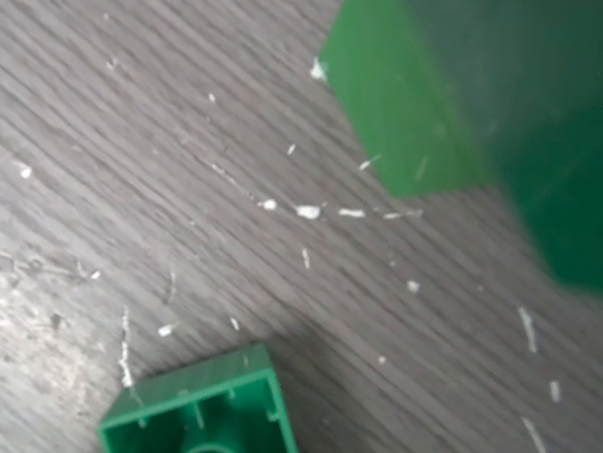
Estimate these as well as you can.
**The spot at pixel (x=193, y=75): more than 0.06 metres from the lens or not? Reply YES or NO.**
YES

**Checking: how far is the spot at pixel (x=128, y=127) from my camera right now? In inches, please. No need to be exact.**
About 4 inches from the camera.

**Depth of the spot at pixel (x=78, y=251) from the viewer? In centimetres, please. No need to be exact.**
Depth: 9 centimetres.

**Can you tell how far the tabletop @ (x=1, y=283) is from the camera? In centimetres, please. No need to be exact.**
About 9 centimetres.

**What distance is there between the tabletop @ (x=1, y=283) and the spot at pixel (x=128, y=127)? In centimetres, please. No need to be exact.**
It comes to 4 centimetres.

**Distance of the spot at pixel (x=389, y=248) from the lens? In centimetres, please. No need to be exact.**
Looks like 10 centimetres.

